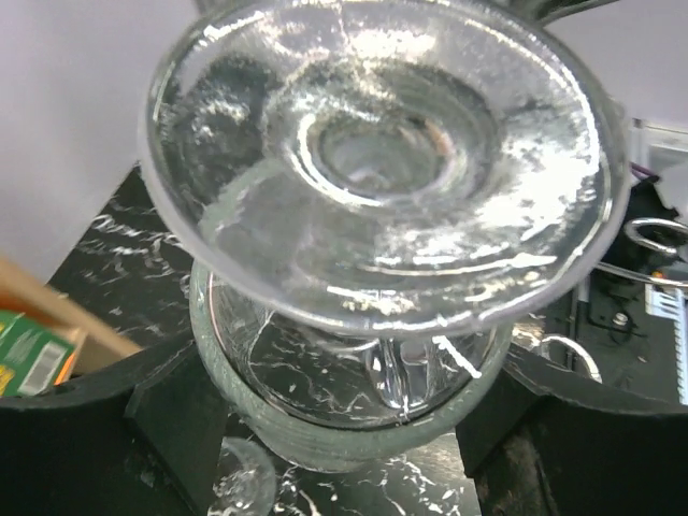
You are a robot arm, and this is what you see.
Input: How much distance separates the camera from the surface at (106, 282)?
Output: around 24 inches
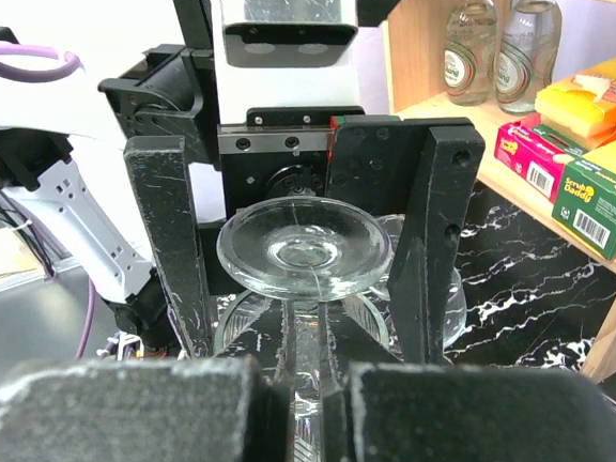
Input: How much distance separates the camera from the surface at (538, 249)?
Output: around 26 inches
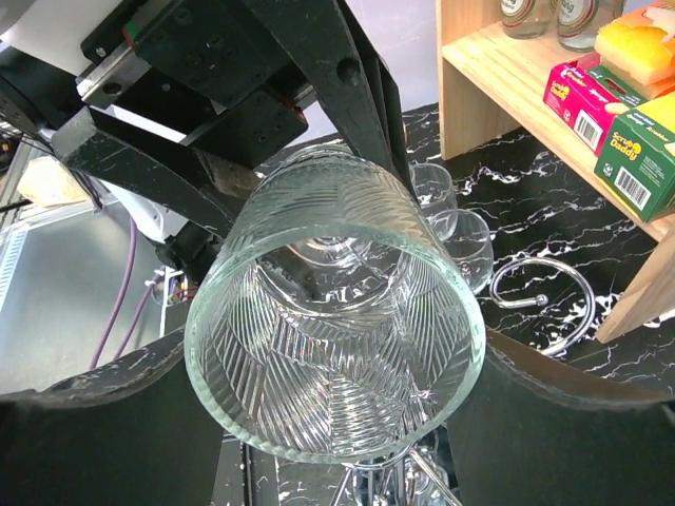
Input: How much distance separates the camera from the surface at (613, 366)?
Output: around 19 inches
